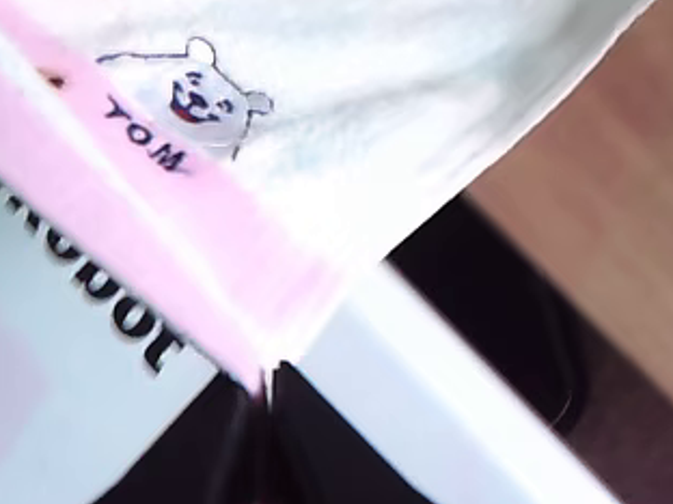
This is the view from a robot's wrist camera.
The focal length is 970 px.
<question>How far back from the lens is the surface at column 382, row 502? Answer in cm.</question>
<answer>9.4</answer>
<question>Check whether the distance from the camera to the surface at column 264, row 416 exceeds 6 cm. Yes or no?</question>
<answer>Yes</answer>
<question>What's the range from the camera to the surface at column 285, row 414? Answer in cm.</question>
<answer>11.4</answer>
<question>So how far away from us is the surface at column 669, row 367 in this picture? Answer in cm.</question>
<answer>29.2</answer>
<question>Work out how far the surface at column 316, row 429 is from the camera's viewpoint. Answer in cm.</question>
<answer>11.0</answer>
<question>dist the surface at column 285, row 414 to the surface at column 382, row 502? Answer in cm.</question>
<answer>2.3</answer>
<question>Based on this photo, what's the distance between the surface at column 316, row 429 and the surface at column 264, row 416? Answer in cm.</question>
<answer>1.4</answer>
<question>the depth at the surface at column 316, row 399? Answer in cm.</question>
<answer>11.9</answer>
